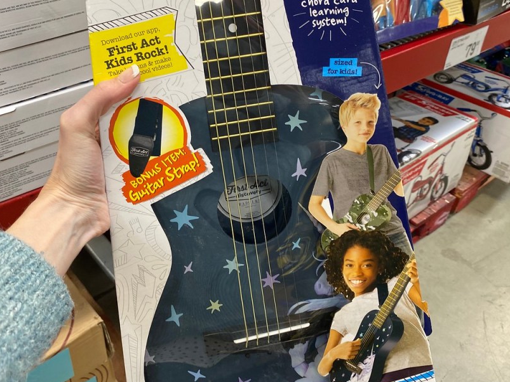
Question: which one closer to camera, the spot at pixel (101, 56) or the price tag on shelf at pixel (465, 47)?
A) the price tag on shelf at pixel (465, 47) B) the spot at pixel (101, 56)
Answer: B) the spot at pixel (101, 56)

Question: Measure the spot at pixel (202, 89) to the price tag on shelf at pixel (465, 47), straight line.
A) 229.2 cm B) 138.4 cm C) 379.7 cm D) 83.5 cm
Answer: D) 83.5 cm

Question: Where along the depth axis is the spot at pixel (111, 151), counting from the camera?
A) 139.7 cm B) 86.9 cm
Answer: B) 86.9 cm

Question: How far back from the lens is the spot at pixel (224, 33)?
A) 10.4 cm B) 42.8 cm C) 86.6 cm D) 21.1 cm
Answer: C) 86.6 cm

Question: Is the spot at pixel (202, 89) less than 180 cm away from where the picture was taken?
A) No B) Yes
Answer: B) Yes

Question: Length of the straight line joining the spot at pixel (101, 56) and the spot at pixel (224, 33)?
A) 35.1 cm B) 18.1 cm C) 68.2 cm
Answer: B) 18.1 cm

